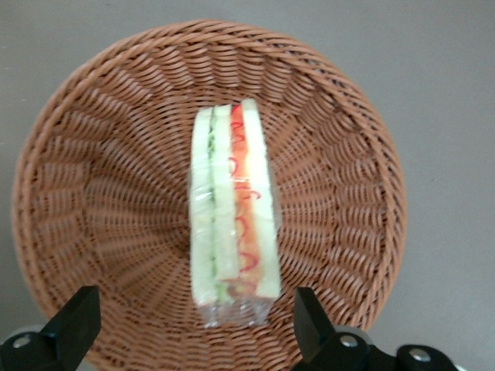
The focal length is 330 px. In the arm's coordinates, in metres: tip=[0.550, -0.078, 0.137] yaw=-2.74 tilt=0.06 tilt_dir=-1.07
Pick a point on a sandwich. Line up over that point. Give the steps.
Sandwich: at (232, 211)
Going straight down, the gripper lands at: (201, 282)
Gap right in the image ≈ 0.018 m
Gap up in the image ≈ 0.034 m
Image right, in the arm's axes = (cos(yaw), sin(yaw)) = (cos(-2.74), sin(-2.74)) = (-0.920, -0.391)
Image up, in the arm's axes = (-sin(yaw), cos(yaw)) = (0.391, -0.920)
Move = gap right × image right + gap up × image up = 0.018 × (-0.920, -0.391) + 0.034 × (0.391, -0.920) = (-0.003, -0.038) m
Goal = tip + move = (0.550, -0.078) + (-0.003, -0.038) = (0.547, -0.116) m
Distance to move = √((-0.003)² + (-0.038)²) = 0.038 m
Already lined up (within 0.02 m)? 0.038 ≥ 0.02, so no
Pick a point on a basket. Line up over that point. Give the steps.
Basket: at (77, 190)
Going straight down, the gripper lands at: (201, 282)
Gap right in the image ≈ -0.113 m
Gap up in the image ≈ 0.037 m
Image right, in the arm's axes = (cos(yaw), sin(yaw)) = (cos(-2.74), sin(-2.74)) = (-0.920, -0.391)
Image up, in the arm's axes = (-sin(yaw), cos(yaw)) = (0.391, -0.920)
Move = gap right × image right + gap up × image up = -0.113 × (-0.920, -0.391) + 0.037 × (0.391, -0.920) = (0.118, 0.010) m
Goal = tip + move = (0.550, -0.078) + (0.118, 0.010) = (0.668, -0.068) m
Distance to move = √(0.118² + 0.010²) = 0.118 m
Already lined up (within 0.02 m)? 0.118 ≥ 0.02, so no
